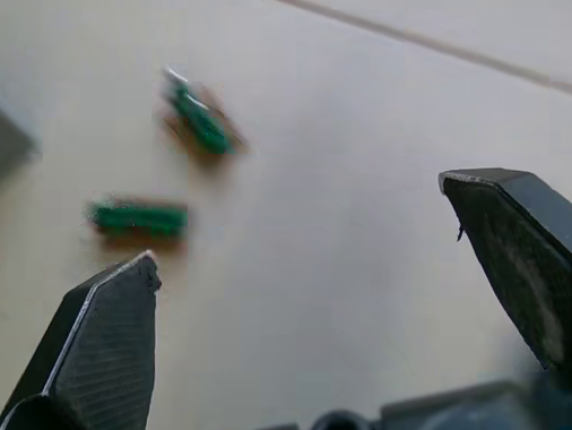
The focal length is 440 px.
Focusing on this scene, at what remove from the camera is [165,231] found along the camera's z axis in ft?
0.644

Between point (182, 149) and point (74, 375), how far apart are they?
6.27 inches

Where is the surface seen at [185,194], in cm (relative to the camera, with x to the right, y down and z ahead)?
(-4.7, -1.0, 20.5)

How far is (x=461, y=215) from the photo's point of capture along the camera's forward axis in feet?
0.329

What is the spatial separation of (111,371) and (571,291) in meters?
0.074

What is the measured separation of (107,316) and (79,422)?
0.065ft

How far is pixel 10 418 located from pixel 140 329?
3.4 centimetres

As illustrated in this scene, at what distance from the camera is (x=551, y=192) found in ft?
0.249

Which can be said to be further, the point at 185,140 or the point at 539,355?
the point at 185,140

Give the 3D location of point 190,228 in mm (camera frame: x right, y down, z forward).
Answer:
(-43, 6, 198)

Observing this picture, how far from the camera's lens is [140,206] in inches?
7.89

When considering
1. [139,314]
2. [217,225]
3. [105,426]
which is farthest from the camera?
[217,225]

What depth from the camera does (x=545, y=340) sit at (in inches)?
2.94

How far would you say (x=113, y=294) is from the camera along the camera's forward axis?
0.275 feet

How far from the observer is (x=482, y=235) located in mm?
91

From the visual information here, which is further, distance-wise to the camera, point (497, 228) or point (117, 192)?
point (117, 192)

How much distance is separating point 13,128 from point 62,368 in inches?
7.79

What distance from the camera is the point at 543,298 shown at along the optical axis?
73 millimetres

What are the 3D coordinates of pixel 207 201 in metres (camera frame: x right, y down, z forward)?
(-0.037, -0.006, 0.204)

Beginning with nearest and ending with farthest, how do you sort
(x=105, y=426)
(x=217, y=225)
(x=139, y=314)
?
(x=105, y=426)
(x=139, y=314)
(x=217, y=225)

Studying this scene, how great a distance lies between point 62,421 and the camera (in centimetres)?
6.3

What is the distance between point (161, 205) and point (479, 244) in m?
0.147

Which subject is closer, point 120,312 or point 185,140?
point 120,312
